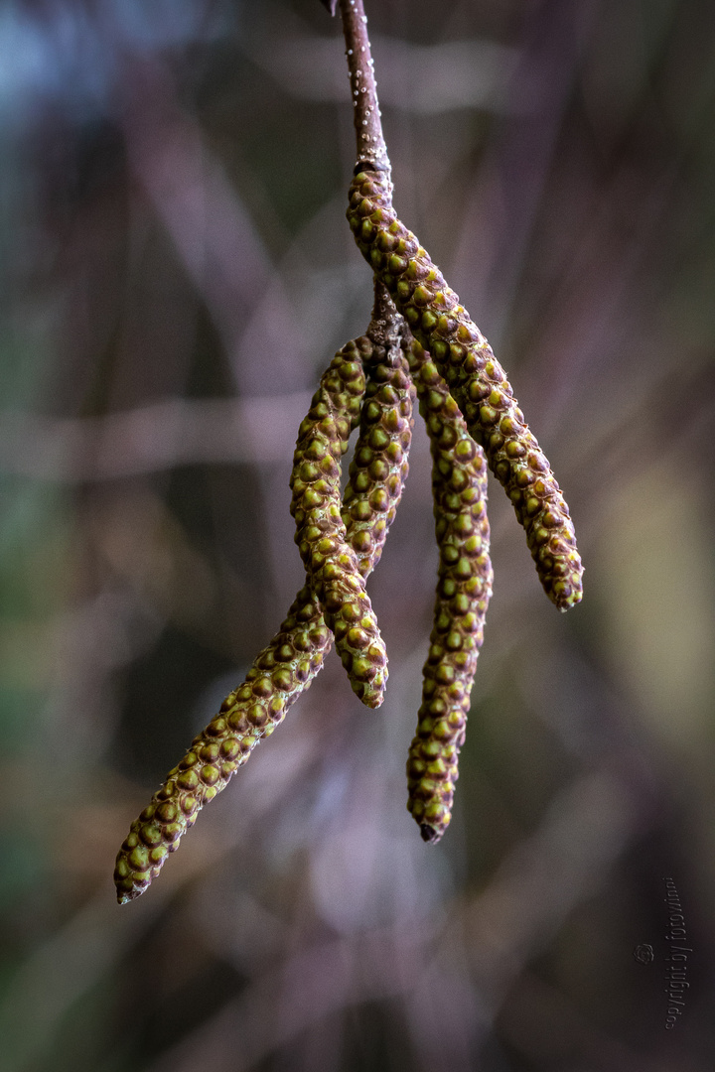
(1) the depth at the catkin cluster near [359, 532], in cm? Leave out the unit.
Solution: 7.5
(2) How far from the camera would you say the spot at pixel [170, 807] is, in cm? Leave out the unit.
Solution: 6.9
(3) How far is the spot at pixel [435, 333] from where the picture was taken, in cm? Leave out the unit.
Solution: 7.0
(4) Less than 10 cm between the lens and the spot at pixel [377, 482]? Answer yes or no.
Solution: Yes.
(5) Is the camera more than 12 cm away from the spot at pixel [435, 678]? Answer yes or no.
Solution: No.
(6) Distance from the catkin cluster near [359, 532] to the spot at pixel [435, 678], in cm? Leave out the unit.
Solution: 1.2
